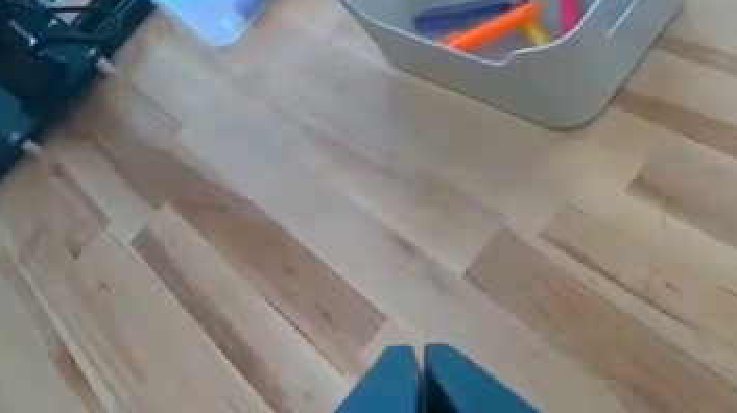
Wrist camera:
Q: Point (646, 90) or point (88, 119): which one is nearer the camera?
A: Point (646, 90)
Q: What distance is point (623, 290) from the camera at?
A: 0.345m
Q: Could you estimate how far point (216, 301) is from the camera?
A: 0.464m
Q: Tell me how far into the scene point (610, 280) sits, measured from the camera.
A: 0.350m
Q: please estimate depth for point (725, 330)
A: 0.314m
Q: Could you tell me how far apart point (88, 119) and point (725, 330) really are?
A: 0.566m
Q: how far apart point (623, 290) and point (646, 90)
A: 0.126m
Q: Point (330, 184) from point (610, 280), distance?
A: 0.200m
